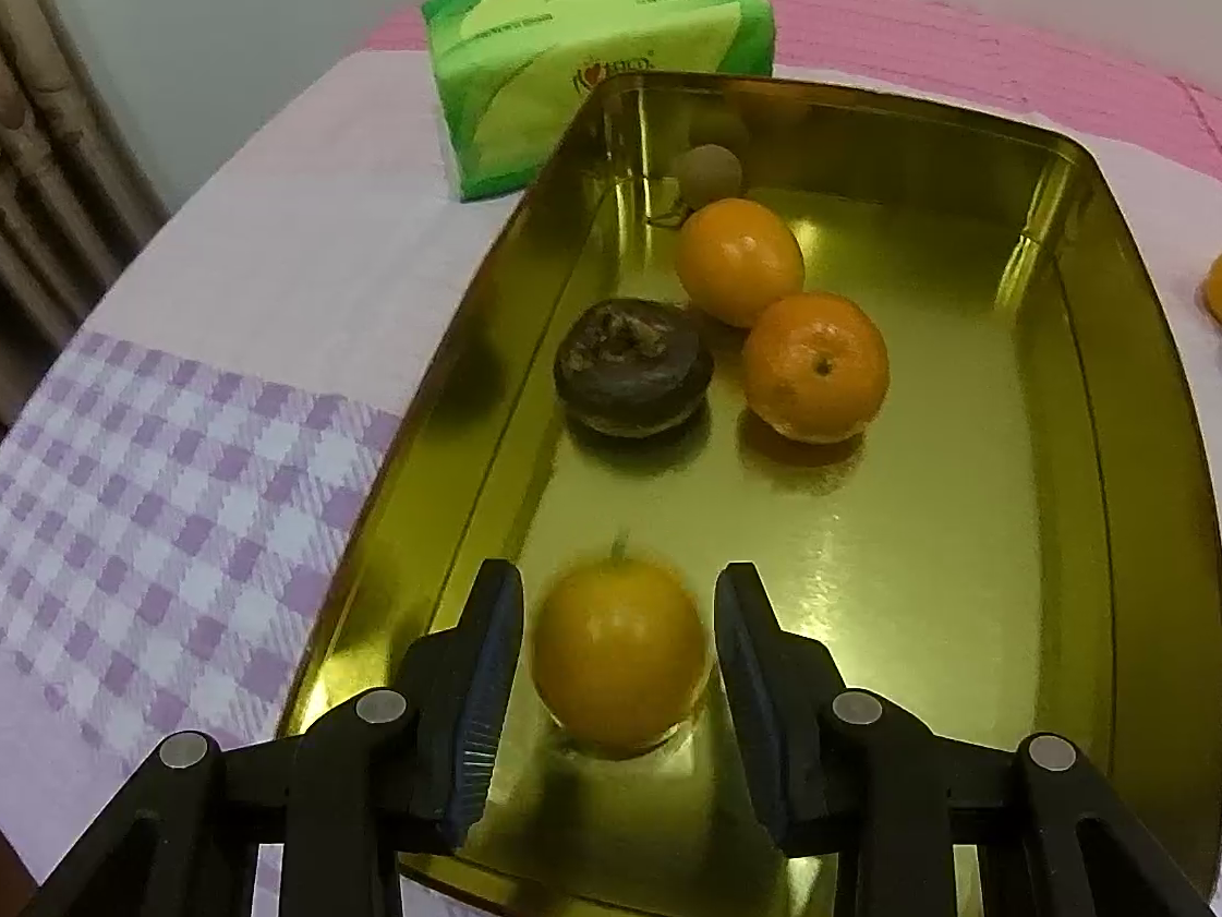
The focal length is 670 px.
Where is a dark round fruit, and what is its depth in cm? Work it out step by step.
Position in the image: (632, 367)
Edge pixels: (557, 353), (708, 383)
Apparent size = √((708 − 557)² + (383 − 353)²) = 154 px
Actual size ≈ 4.1 cm
Distance from the camera = focal length × actual size / apparent size = 670 × 4.1 / 154 = 17.8 cm
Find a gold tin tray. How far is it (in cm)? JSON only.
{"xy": [1014, 564], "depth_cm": 15.1}
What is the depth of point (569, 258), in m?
0.207
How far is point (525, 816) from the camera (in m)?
0.129
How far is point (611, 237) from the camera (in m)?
0.231
